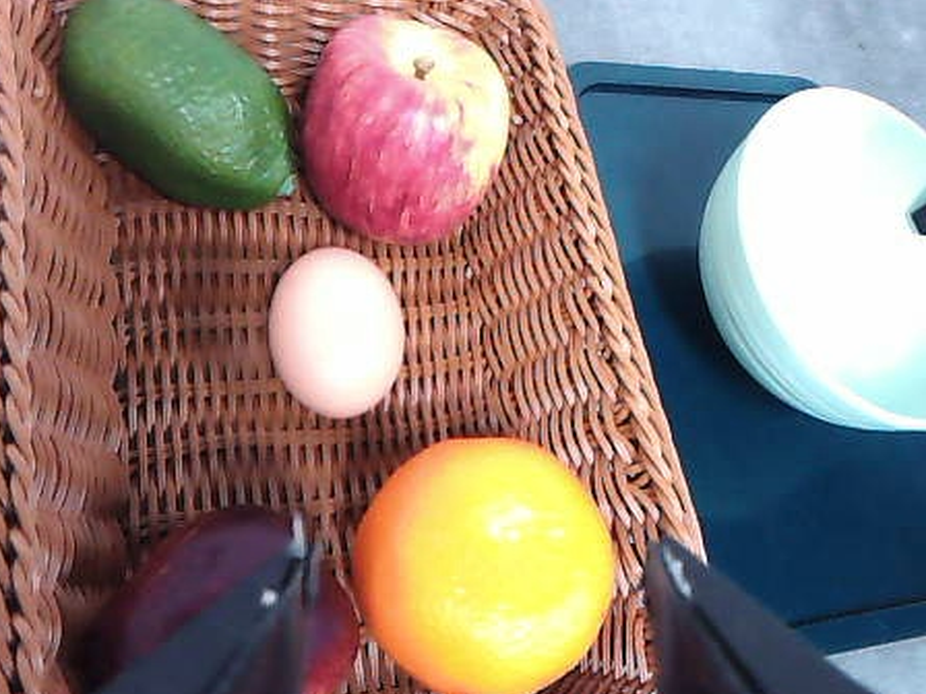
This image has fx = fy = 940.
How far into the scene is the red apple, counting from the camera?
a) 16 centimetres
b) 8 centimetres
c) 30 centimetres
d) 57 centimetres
c) 30 centimetres
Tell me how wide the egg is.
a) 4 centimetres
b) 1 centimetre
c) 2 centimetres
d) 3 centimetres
a) 4 centimetres
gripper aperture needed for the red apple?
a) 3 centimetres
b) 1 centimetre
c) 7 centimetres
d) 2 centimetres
c) 7 centimetres
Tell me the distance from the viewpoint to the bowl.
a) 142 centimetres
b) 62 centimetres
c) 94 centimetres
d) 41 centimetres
d) 41 centimetres
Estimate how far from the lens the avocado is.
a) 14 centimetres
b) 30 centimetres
b) 30 centimetres
